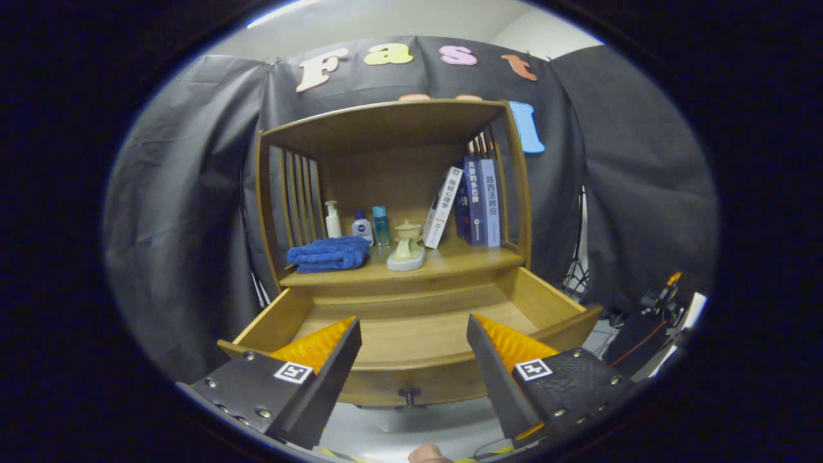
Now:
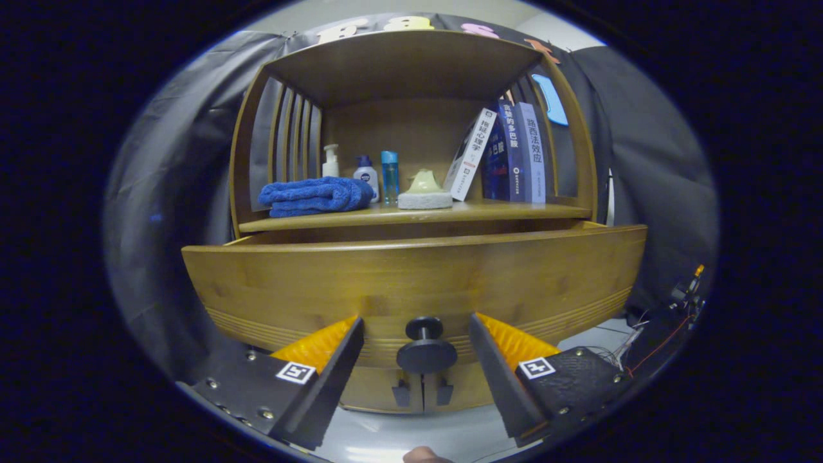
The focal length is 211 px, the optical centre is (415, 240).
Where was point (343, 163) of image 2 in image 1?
[341, 214]
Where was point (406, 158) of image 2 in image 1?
[393, 207]
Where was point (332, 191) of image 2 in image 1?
[343, 258]
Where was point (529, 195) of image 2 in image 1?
[486, 241]
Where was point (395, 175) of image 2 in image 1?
[384, 226]
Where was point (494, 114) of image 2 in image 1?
[460, 172]
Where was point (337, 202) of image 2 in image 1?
[347, 264]
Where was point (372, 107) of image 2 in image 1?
[360, 158]
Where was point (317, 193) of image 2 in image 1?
[332, 259]
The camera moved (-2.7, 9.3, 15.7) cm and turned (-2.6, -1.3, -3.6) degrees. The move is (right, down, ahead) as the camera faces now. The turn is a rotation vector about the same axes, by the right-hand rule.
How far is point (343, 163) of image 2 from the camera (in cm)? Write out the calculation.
In image 1: (341, 214)
Lens distortion: too large to triangulate
Depth by eye ≈ 55.1 cm
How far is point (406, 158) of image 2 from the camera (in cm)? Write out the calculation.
In image 1: (393, 207)
Lens distortion: too large to triangulate
Depth by eye ≈ 55.5 cm
